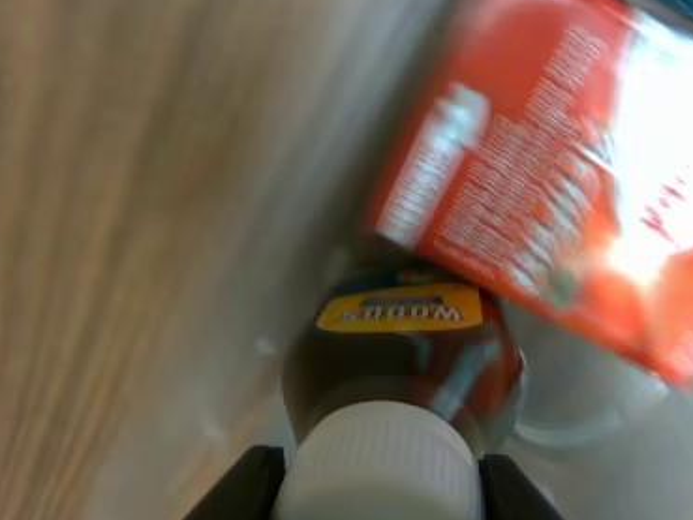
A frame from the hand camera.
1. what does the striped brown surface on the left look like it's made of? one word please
wood
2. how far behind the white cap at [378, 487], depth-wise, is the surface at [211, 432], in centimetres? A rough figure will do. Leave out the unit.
14
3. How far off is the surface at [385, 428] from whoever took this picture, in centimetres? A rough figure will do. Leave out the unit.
8
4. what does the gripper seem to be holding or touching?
its black fingers are on either side of a bottle's white cap.
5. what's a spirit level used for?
it's used to check whether a surface is perfectly horizontal or vertical.
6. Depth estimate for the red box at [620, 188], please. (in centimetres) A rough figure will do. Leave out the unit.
13
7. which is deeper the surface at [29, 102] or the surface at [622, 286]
surface at [29, 102]
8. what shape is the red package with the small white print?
it's a rectangular box shape with flat sides.
